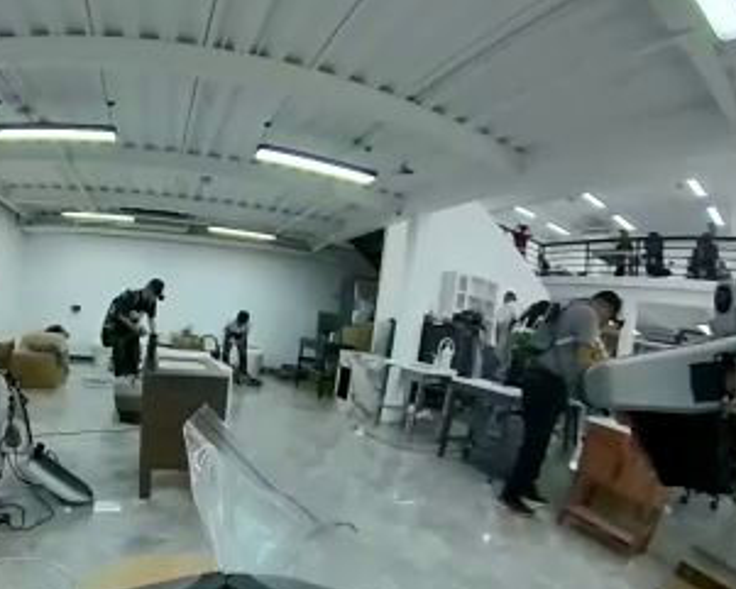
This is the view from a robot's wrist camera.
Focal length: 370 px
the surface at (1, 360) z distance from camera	2.98 meters
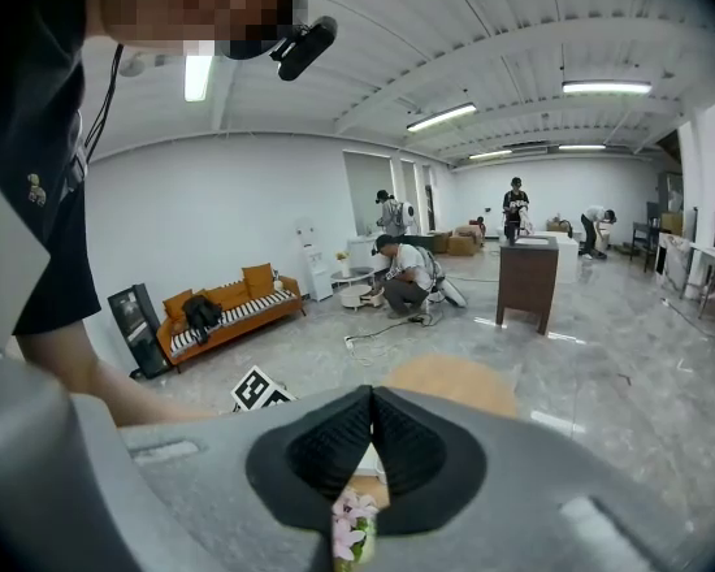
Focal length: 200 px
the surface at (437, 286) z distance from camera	2.14 meters
